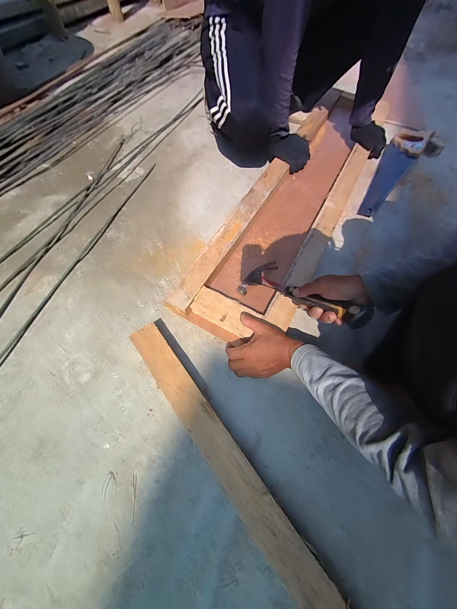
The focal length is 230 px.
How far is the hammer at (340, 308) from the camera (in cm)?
44.5
